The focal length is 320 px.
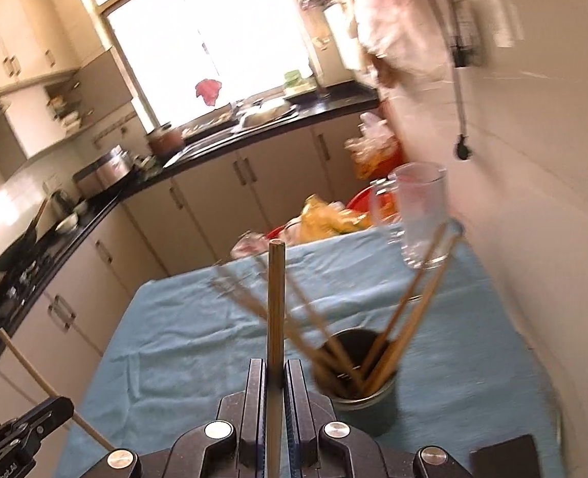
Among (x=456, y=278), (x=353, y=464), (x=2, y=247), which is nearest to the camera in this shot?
(x=353, y=464)

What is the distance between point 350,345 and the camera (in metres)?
0.29

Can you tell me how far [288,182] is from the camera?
153.2 cm

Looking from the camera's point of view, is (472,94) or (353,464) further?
(472,94)

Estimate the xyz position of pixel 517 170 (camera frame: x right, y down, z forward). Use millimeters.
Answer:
(373, -129, 420)

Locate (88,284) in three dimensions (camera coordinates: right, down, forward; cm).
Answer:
(-92.0, 17.5, 118.2)

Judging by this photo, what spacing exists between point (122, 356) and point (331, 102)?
1.44 metres

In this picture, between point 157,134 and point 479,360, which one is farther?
point 157,134

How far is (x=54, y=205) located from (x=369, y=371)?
202.5 cm

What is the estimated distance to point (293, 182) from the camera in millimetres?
1532

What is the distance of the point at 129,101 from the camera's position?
175.2 cm

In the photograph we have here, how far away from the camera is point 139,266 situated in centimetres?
160.8

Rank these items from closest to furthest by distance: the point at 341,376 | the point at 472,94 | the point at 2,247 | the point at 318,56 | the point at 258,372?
1. the point at 258,372
2. the point at 341,376
3. the point at 472,94
4. the point at 2,247
5. the point at 318,56

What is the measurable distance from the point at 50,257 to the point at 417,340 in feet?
4.88

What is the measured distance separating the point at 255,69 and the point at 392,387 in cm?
197.2

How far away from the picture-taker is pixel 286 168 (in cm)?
149.4

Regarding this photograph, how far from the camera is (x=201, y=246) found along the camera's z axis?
1.74 meters

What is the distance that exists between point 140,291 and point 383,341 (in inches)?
24.02

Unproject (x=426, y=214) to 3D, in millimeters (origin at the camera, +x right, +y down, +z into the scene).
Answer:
(191, -40, 426)

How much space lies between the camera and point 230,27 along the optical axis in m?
1.62

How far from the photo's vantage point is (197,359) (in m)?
0.45

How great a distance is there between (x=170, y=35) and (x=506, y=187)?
6.759ft

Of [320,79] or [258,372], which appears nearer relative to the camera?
[258,372]
